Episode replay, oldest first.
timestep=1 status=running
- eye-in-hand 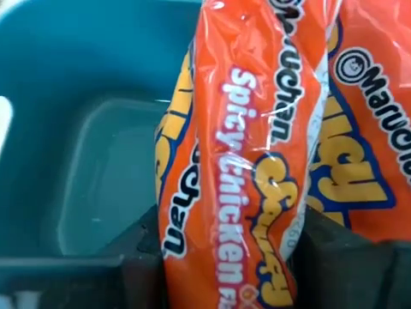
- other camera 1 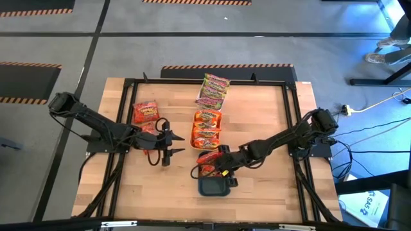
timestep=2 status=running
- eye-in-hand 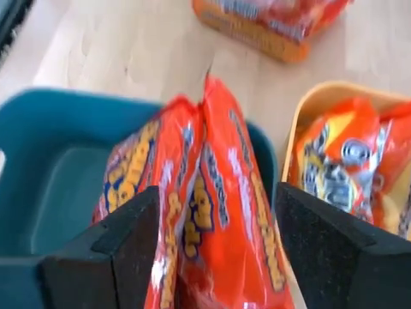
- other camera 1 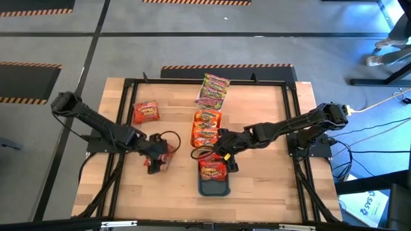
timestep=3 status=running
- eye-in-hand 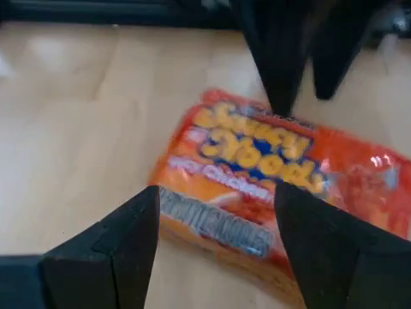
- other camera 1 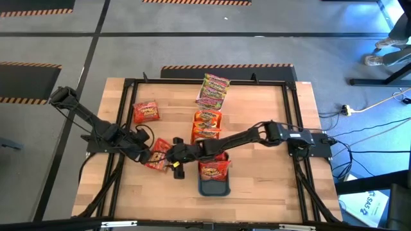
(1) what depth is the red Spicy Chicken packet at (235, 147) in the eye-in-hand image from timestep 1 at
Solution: 59 mm
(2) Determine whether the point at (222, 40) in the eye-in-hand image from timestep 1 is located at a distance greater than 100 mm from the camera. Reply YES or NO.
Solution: NO
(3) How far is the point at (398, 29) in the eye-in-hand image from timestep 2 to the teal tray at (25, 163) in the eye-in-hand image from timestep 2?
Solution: 411 mm
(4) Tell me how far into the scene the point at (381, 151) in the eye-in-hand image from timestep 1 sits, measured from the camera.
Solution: 85 mm
